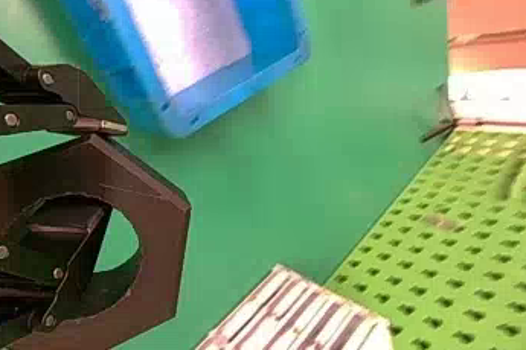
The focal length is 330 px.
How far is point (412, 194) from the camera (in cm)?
89.4
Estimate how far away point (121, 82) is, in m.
0.356
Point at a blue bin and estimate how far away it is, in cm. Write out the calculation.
Location: (194, 44)
Endpoints: (95, 60), (304, 60)
Size in the image = 304 − 95 = 209 px
Actual size ≈ 25.1 cm
Depth = focal length × actual size ÷ size in the image = 330 × 25.1 ÷ 209 = 39.6 cm
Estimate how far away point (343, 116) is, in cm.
68.4
